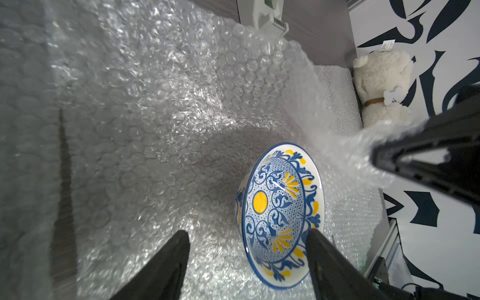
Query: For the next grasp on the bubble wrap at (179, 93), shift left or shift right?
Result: My answer: left.
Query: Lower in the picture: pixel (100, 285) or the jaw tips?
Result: In the picture, pixel (100, 285) appears lower than the jaw tips.
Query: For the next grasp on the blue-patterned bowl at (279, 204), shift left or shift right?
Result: My answer: right.
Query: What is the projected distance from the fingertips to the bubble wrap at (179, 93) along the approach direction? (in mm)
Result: 99 mm more.
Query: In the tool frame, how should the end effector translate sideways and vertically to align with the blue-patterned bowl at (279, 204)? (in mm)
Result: Move 42 mm right and 57 mm down.
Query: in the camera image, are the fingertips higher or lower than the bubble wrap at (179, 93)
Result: The fingertips are lower in the camera image.
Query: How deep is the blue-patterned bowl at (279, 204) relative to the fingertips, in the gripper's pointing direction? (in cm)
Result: 8.2 cm ahead.
